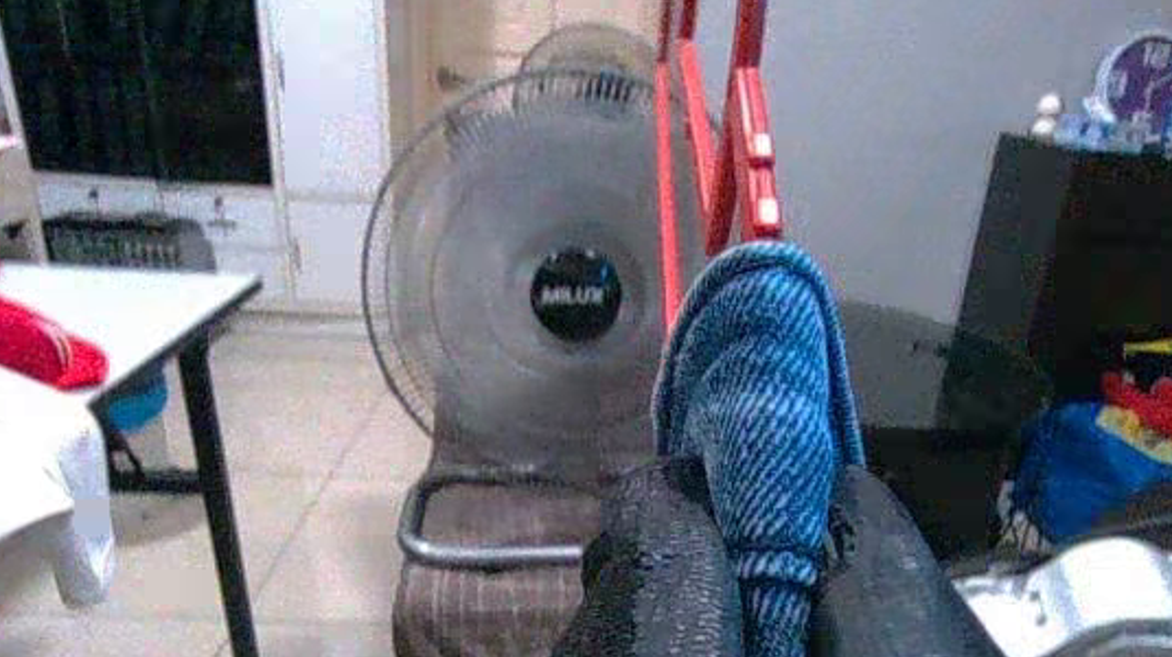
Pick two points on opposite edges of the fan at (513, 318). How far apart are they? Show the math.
Real span ≈ 43.3 cm
Edge pixels: (513, 77), (513, 465)
Apparent span = 465 − 77 = 388 px
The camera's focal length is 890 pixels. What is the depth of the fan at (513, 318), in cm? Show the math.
Depth = focal length × real span ÷ apparent span = 890 × 43.3 ÷ 388 = 99.3 cm
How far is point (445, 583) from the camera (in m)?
0.96
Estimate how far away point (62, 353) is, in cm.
68.0
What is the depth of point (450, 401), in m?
1.00
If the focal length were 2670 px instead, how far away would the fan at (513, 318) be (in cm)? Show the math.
Depth = focal length × real span ÷ apparent span = 2670 × 43.3 ÷ 388 = 298.0 cm
